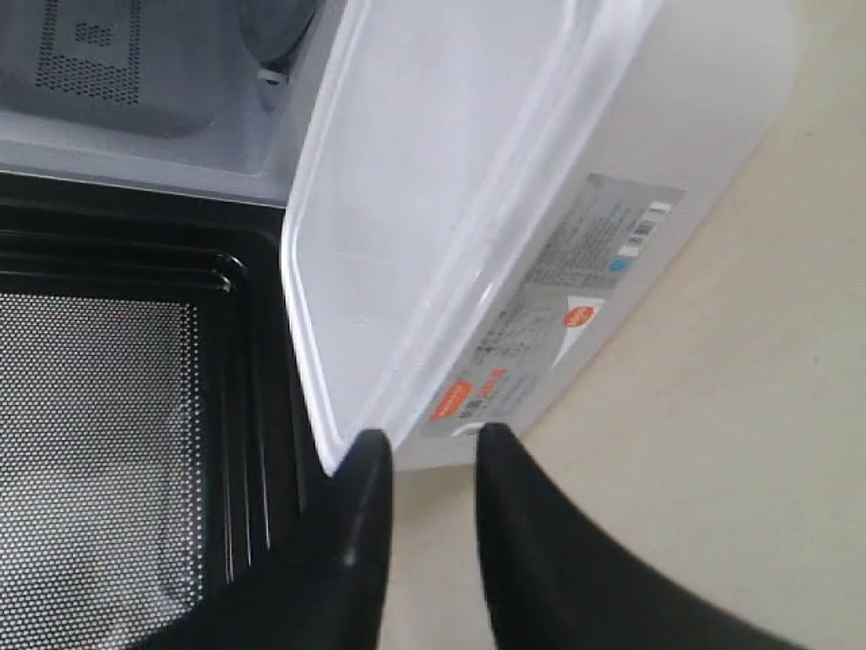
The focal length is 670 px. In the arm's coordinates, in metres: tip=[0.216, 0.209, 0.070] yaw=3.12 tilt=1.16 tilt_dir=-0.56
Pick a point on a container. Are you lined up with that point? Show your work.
Container: at (459, 176)
Spot straight below the gripper: (742, 460)
Error right in the image ≈ -0.037 m
Error up in the image ≈ 0.070 m
Image right, in the arm's axes = (cos(yaw), sin(yaw)) = (cos(3.12), sin(3.12)) = (-1.000, 0.022)
Image up, in the arm's axes = (-sin(yaw), cos(yaw)) = (-0.022, -1.000)
Move = error right * image right + error up * image up = -0.037 * (-1.000, 0.022) + 0.070 * (-0.022, -1.000) = (0.035, -0.071) m
Goal = tip + move = (0.216, 0.209) + (0.035, -0.071) = (0.251, 0.138) m
Distance to move = sqrt(0.035^2 + (-0.071)^2) = 0.079 m
Lined up (within 0.02 m)? 0.079 >= 0.02, so no
